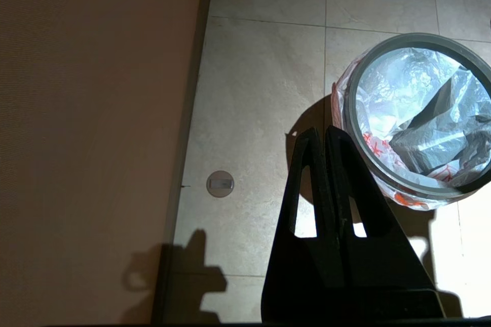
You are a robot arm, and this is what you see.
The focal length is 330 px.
How wide does the hand have to open to take the round floor drain?
Something like 5.9 centimetres.

Determine the distance from the wrinkled translucent white bag to the round floor drain.
About 42.3 centimetres apart.

What distance is the wrinkled translucent white bag from the camera at?
About 54.0 centimetres.

Give me the range from the camera to the round floor drain.
Roughly 70.2 centimetres.

